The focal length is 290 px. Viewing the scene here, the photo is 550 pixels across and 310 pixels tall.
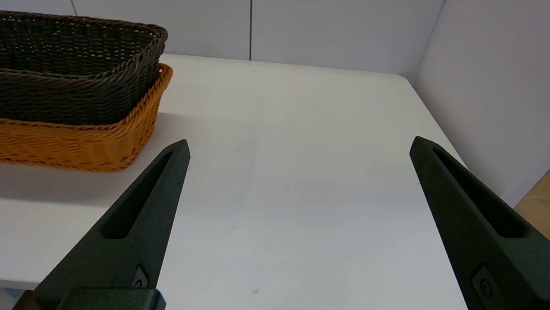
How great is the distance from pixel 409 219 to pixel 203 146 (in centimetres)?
28.6

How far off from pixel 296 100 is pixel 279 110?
0.176ft

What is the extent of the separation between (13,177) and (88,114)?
13.8cm

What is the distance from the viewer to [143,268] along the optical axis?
7.9 centimetres

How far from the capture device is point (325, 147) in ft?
1.424

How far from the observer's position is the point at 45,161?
13.90 inches

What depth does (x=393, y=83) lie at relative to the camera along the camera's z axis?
63.4cm

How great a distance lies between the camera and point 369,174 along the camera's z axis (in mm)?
391

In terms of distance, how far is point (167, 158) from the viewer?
4.36 inches

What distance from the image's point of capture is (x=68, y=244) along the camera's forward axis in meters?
0.281

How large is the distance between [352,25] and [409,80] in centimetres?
19.2

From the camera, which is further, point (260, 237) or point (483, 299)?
point (260, 237)

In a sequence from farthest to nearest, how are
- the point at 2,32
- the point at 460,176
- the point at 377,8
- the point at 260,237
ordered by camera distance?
the point at 377,8, the point at 2,32, the point at 260,237, the point at 460,176

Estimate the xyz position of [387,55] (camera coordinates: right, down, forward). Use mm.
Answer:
(250, -221, 653)

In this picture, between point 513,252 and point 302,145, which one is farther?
point 302,145

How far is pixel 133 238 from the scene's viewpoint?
7.5 cm

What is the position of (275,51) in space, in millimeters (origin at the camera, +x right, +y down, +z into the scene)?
(1, -235, 664)

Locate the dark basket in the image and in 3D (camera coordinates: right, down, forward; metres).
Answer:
(65,81), at (-0.212, -0.074, 0.291)
